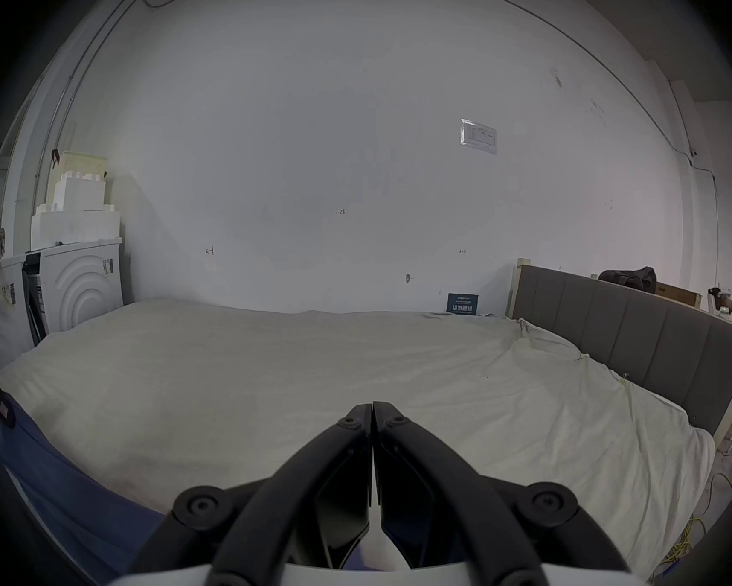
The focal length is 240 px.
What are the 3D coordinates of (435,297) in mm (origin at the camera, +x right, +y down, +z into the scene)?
(347, 23, 1183)

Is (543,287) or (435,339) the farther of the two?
(543,287)

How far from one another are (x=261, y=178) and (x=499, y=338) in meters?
1.24

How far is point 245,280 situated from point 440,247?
95.8 centimetres

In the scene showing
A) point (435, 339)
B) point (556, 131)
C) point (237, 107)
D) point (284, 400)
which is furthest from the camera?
point (556, 131)

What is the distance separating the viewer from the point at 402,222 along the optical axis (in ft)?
3.59

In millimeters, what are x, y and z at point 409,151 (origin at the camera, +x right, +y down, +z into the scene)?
(200, -675, 1023)

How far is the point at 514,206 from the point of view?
1.12 m

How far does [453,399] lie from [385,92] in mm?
1323

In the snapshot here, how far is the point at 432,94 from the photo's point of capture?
0.95 meters

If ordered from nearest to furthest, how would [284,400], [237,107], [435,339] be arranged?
[284,400], [435,339], [237,107]

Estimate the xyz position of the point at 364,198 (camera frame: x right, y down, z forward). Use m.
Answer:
(-0.011, -0.432, 1.057)

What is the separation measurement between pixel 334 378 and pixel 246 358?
0.838ft

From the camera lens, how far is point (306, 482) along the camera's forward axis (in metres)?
0.05

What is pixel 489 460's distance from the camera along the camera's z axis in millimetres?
310

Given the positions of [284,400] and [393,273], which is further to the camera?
[393,273]

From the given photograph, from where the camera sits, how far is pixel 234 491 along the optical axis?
0.162ft

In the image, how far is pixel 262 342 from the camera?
0.70 meters

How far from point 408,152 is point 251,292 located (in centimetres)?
100.8

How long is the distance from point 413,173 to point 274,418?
1102mm

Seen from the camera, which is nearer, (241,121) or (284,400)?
(284,400)

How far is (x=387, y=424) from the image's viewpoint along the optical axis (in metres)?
0.08

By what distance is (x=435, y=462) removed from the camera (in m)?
0.06
